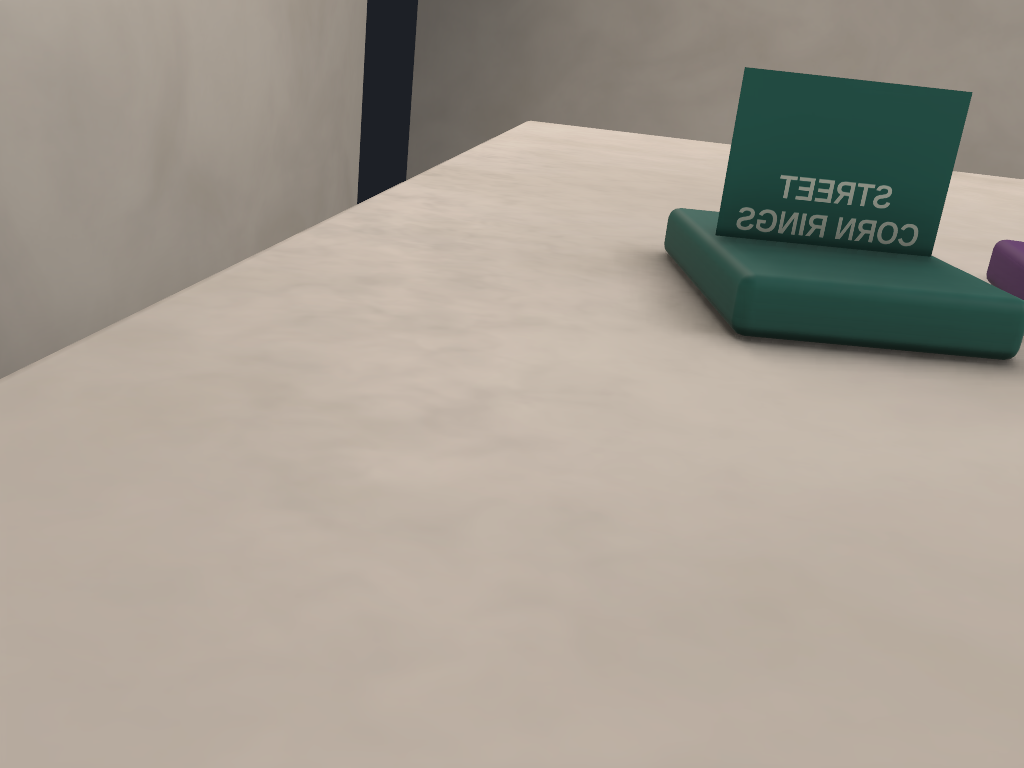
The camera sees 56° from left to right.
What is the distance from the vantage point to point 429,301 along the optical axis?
52.3cm

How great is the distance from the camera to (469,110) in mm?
3950

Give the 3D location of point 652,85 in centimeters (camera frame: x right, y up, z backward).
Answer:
(55.3, 117.5, -381.7)

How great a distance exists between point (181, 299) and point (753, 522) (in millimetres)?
305

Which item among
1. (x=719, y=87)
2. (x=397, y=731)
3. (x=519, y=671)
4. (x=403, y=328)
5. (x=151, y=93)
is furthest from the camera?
(x=719, y=87)

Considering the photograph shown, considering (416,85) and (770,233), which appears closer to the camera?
(770,233)

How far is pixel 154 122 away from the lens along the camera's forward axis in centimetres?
180.6

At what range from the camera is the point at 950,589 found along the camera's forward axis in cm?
28.3

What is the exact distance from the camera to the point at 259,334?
0.439m

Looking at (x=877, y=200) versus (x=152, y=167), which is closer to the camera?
(x=877, y=200)

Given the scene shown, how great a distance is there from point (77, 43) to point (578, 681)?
5.265ft

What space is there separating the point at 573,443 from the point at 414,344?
0.397 feet

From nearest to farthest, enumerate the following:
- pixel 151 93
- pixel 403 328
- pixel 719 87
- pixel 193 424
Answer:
pixel 193 424
pixel 403 328
pixel 151 93
pixel 719 87

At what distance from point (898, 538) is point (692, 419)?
103 millimetres

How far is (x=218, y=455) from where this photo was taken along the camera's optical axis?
12.45 inches

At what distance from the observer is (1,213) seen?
141.0cm

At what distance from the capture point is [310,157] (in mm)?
2672

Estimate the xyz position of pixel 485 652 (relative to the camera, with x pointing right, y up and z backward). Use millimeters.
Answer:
(-6, -64, -230)

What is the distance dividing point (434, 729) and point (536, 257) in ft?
1.584

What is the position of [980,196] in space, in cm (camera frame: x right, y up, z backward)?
(64.9, 26.0, -134.3)

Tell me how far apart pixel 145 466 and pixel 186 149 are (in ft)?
5.903

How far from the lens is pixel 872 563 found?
293 mm
